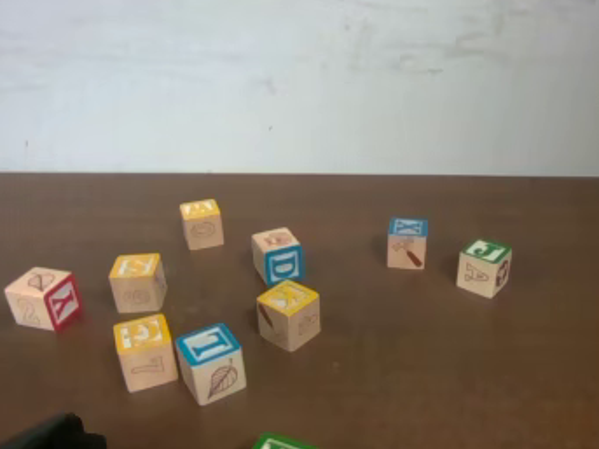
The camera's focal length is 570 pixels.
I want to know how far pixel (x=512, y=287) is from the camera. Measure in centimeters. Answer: 42.2 cm
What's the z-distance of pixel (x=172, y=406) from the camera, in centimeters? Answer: 33.7 cm
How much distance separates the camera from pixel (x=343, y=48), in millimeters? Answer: 564 mm
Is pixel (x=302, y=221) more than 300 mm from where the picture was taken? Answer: Yes
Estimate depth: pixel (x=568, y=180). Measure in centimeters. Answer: 59.0 cm
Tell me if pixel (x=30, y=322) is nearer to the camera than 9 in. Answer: No
